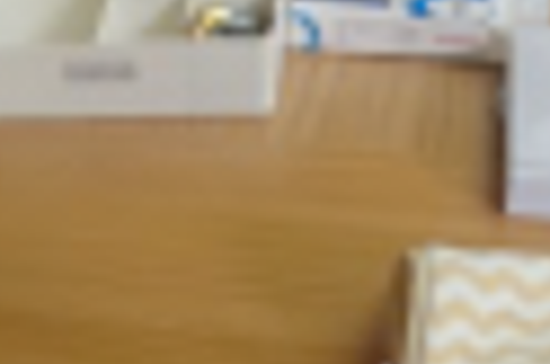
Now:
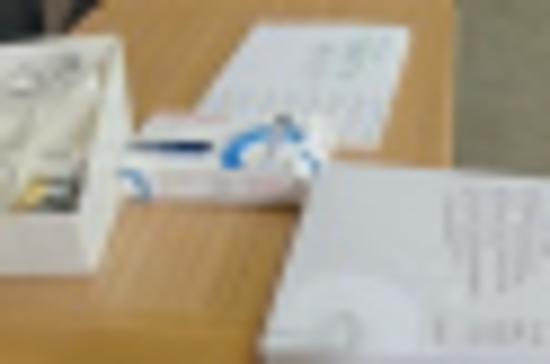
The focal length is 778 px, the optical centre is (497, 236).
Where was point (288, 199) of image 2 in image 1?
[481, 55]
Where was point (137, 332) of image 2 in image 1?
[340, 169]
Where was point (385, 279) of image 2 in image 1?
out of view
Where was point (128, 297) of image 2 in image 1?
[316, 140]
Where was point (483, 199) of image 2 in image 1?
out of view
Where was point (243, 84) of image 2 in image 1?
out of view
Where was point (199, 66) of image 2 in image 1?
out of view
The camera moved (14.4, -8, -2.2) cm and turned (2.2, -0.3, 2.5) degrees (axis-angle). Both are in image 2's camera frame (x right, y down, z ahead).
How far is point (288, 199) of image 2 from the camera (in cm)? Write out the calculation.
Match in image 1: (481, 55)
Lens distortion: too large to triangulate
Depth by eye ≈ 58.6 cm
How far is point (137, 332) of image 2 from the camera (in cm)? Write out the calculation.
Match in image 1: (340, 169)
Lens distortion: too large to triangulate
Depth by eye ≈ 46.3 cm
